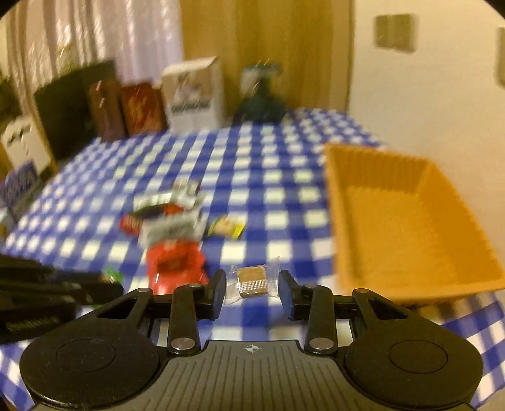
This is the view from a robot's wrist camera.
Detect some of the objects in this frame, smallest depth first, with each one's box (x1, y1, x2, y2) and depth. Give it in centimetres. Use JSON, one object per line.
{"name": "red candy packet", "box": [146, 240, 208, 295], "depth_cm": 25.1}
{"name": "orange plastic bin", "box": [325, 144, 505, 304], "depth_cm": 28.4}
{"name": "silver snack packet", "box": [138, 211, 206, 248], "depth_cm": 29.6}
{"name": "yellow candy wrapper", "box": [207, 215, 245, 240], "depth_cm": 30.5}
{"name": "silver snack packet", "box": [133, 190, 205, 212], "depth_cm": 33.8}
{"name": "white cardboard box", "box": [162, 57, 225, 133], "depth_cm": 50.9}
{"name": "dark brown box", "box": [89, 79, 128, 142], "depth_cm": 53.6}
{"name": "dark brown box", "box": [122, 83, 167, 136], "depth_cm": 56.6}

